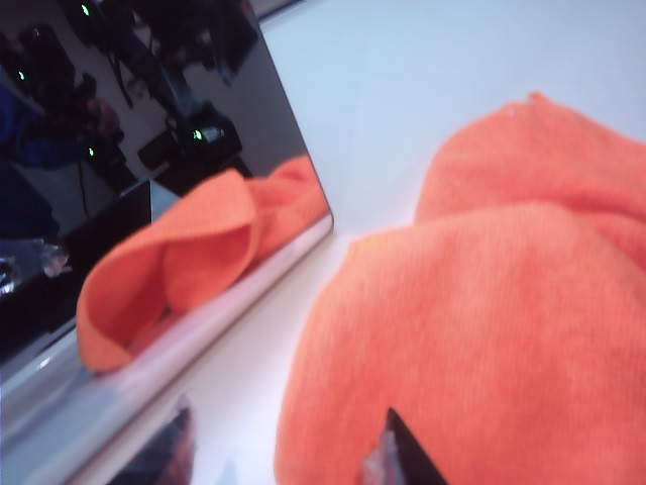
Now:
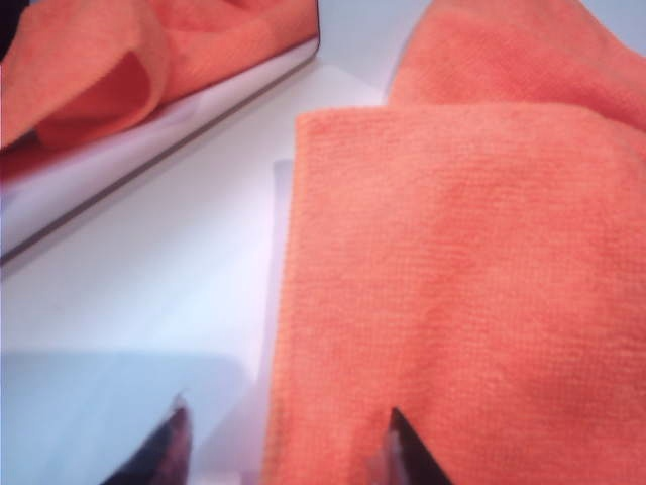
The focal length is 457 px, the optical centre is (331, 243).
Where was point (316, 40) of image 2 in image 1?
[330, 216]
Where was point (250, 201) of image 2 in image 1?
[286, 357]
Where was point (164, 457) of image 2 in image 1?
on the gripper
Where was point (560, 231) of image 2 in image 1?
[519, 352]
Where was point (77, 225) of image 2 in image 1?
[163, 398]
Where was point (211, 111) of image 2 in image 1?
[255, 291]
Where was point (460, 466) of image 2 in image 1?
out of view
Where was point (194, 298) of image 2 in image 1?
[245, 445]
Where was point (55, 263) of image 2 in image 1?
[148, 429]
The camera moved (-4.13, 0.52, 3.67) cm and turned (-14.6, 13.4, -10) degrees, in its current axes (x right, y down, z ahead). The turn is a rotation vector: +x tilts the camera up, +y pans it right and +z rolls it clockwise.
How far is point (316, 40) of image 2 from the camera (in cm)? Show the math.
Same point in image 1: (330, 216)
Lens distortion: small
With the camera's turn undone = (330, 216) rotated by (14.6, -13.4, 10) degrees = (234, 83)
Shift in x = 234 - 316 = -82 px
Pixels from centre = 234 - 331 = -97 px
Depth = (focal length * move right - pixels from centre * move ahead) / shift = (457 * (-4.13) - (-97) * 3.67) / (-82) = (-1887.41 - (-355.99)) / (-82) = -1531.42 / (-82) = 18.7 cm
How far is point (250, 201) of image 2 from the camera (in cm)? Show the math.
Same point in image 1: (286, 357)
Lens distortion: small
With the camera's turn undone = (286, 357) rotated by (14.6, -13.4, 10) degrees = (167, 222)
Shift in x = 167 - 250 = -83 px
Pixels from centre = 167 - 331 = -164 px
Depth = (focal length * move right - pixels from centre * move ahead) / shift = (457 * (-4.13) - (-164) * 3.67) / (-83) = (-1887.41 - (-601.88)) / (-83) = -1285.53 / (-83) = 15.5 cm
